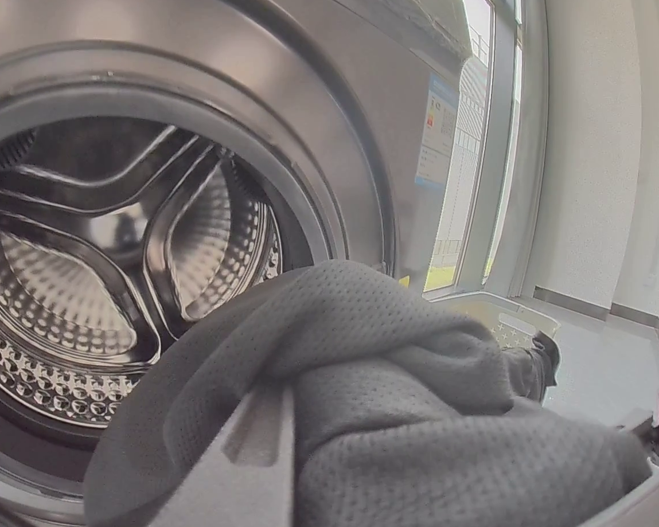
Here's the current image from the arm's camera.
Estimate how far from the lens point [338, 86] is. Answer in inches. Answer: About 7.2in from the camera.
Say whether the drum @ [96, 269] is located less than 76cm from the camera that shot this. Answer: yes
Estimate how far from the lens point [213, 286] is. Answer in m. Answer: Estimated at 0.509m.
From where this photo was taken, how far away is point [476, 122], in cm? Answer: 159.0cm, roughly.
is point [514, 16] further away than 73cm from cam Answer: yes
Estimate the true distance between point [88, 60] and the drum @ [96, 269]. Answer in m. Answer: 0.358m
